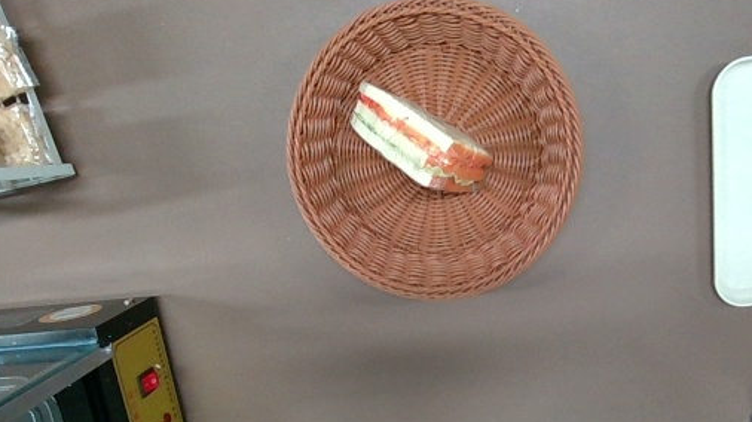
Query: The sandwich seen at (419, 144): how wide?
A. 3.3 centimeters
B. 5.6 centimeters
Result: B.
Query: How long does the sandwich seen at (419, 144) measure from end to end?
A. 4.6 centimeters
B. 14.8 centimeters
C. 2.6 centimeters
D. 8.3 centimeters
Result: B.
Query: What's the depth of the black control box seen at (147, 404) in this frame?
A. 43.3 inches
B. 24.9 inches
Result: B.
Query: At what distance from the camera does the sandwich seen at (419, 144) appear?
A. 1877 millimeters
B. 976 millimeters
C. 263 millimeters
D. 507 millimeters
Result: D.
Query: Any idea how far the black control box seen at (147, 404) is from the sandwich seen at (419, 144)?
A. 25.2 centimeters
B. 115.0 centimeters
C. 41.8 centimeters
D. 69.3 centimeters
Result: C.
